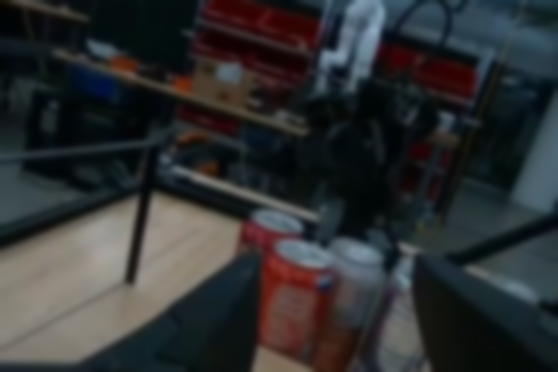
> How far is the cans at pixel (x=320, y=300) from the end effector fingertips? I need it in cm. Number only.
30.0
